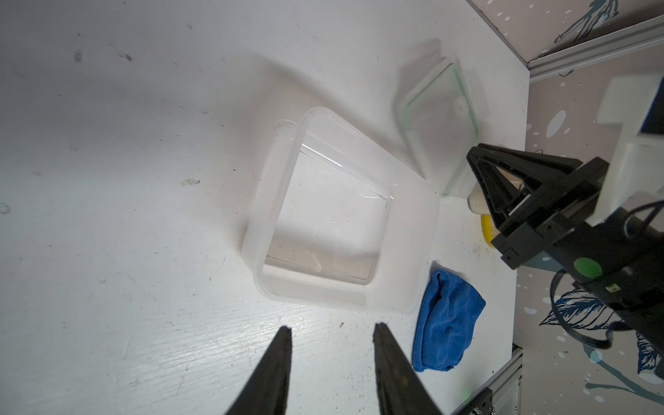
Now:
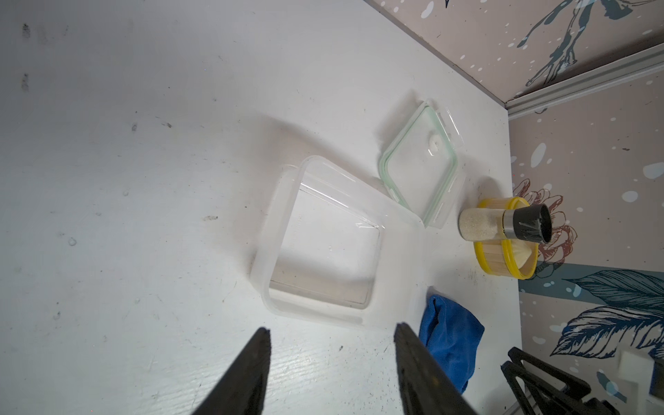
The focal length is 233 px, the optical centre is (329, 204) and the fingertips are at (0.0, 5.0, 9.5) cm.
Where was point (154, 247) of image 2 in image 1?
[119, 217]
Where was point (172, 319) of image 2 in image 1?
[148, 300]
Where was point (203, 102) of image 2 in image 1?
[174, 29]
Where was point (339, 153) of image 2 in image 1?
[346, 109]
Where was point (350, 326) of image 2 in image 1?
[352, 304]
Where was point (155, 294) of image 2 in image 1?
[126, 273]
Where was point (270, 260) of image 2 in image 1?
[265, 233]
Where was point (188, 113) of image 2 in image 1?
[155, 43]
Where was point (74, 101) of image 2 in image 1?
out of view
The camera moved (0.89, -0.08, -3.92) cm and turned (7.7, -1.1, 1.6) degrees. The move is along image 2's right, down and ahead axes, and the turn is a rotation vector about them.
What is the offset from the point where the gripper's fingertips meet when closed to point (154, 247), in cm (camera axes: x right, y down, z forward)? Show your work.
In image 1: (119, 217)
Lens distortion: small
Corrected for the turn = (119, 217) rotated by (-7.7, 1.1, -1.6) degrees = (124, 254)
Shift in x = 124 - 154 = -30 px
Pixels from centre = 124 - 329 = -205 px
Depth = (focal length * move right - pixels from centre * move ahead) / shift = (233 * 0.89 - (-205) * (-3.92)) / (-30) = (207.37 - 803.6) / (-30) = -596.23 / (-30) = 19.9 cm
Right of the camera ≈ -15.0 cm
Down from the camera ≈ 3.5 cm
Offset = (right, down, depth) - fingertips = (-15.0, 3.5, 19.9) - (0.0, 5.0, 9.5) = (-15.0, -1.5, 10.4) cm
If I closed now, would that point be between the fingertips? no
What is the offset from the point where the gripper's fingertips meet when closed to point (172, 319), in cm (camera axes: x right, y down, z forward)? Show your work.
In image 1: (148, 300)
Lens distortion: small
Corrected for the turn = (148, 300) rotated by (-7.7, 1.1, -1.6) degrees = (146, 343)
Shift in x = 146 - 172 = -26 px
Pixels from centre = 146 - 329 = -183 px
Depth = (focal length * move right - pixels from centre * move ahead) / shift = (233 * 0.89 - (-183) * (-3.92)) / (-26) = (207.37 - 717.36) / (-26) = -509.99 / (-26) = 19.6 cm
Right of the camera ≈ -13.3 cm
Down from the camera ≈ 9.1 cm
Offset = (right, down, depth) - fingertips = (-13.3, 9.1, 19.6) - (0.0, 5.0, 9.5) = (-13.3, 4.1, 10.1) cm
If I closed now, would that point be between the fingertips? no
